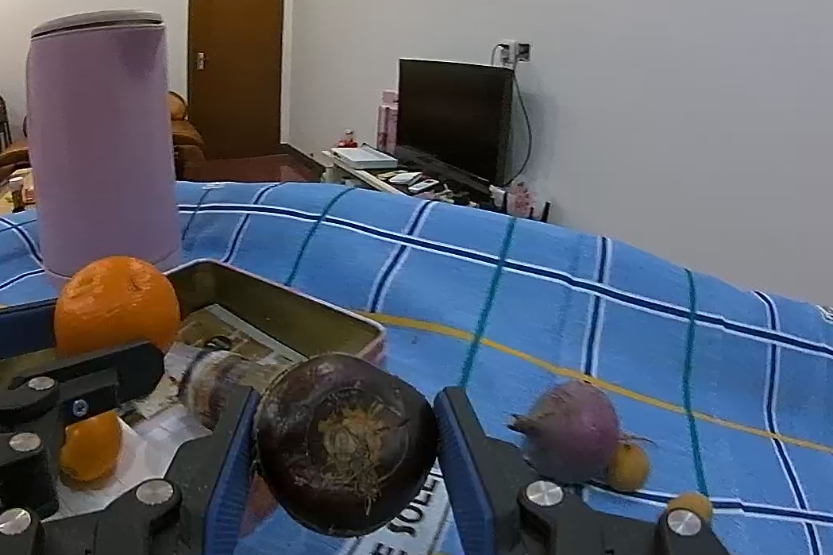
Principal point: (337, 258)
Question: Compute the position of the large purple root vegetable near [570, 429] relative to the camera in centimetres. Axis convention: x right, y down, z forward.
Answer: (10.2, 7.1, 19.7)

